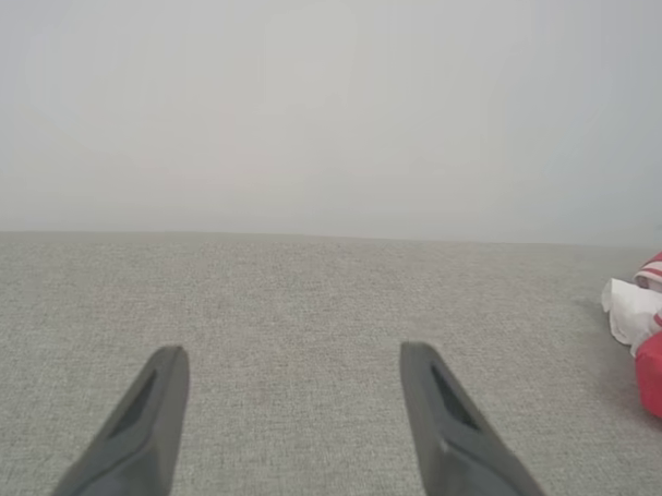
**Depth reading at the spot at pixel (529, 230)? [centimeters] Just the number.**
68.4

**Depth reading at the spot at pixel (432, 107)? [centimeters] Just the number.**
58.7

**Depth reading at the spot at pixel (543, 282)? [centimeters] Just the number.**
39.7

**Depth reading at the spot at pixel (45, 468)? [centimeters] Just the number.**
21.7

